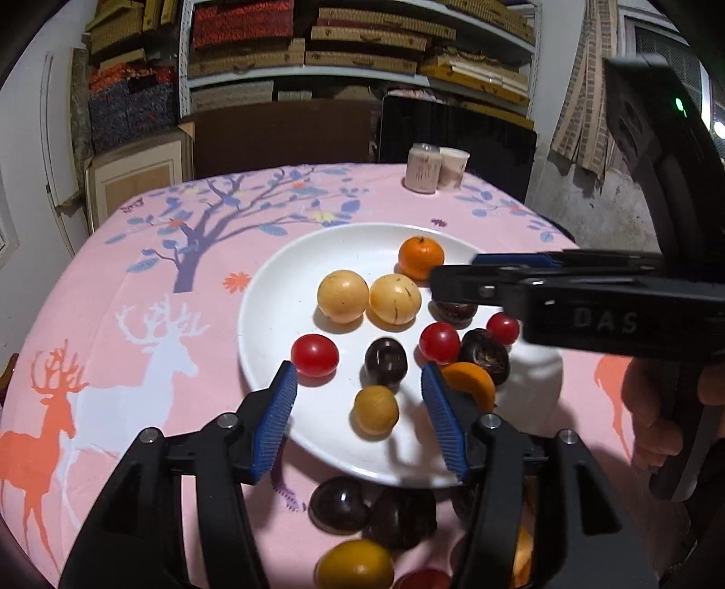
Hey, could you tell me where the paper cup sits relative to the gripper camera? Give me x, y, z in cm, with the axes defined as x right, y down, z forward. (18.7, -27.4, 47.4)
